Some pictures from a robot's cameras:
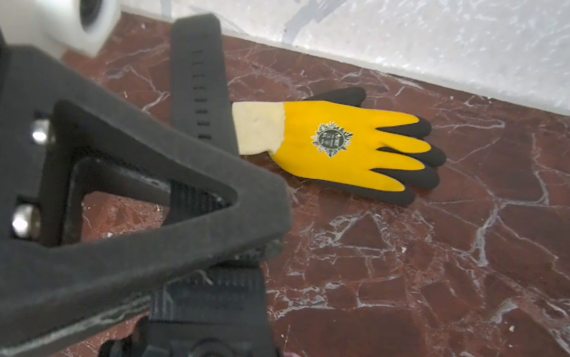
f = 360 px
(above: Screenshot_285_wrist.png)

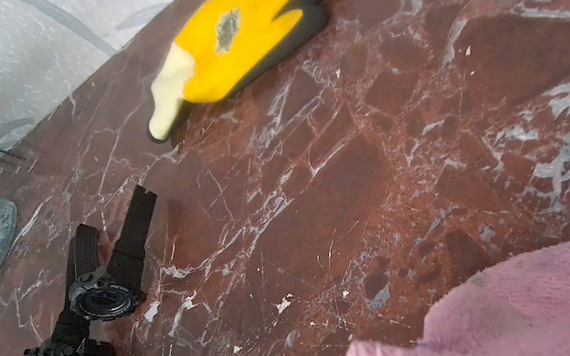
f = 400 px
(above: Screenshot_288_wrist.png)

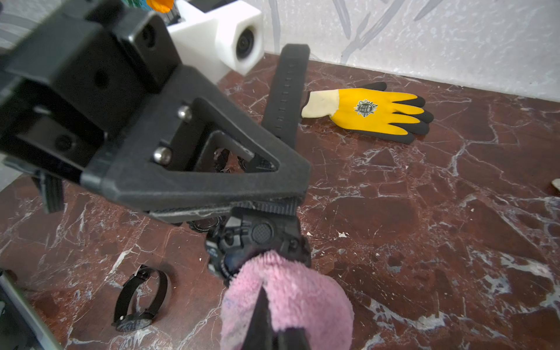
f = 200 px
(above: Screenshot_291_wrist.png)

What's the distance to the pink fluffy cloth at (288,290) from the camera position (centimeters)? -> 7.1 centimetres.
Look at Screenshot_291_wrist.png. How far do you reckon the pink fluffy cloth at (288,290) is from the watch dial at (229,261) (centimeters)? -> 3.4 centimetres.
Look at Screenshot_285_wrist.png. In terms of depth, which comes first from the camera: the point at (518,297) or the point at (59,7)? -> The point at (59,7).
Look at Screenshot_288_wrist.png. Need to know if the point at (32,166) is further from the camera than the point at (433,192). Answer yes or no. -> Yes.
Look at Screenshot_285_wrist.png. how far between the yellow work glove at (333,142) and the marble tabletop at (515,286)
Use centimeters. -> 20.9 centimetres.
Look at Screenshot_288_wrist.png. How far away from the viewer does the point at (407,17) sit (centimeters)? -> 28.4 centimetres.
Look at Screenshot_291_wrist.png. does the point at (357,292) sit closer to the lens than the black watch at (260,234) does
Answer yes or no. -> No.
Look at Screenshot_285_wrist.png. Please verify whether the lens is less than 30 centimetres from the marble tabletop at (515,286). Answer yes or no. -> No.
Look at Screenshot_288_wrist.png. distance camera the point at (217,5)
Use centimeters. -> 41.2 centimetres.
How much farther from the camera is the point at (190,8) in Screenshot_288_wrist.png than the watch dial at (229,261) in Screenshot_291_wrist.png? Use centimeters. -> 43.3 centimetres.
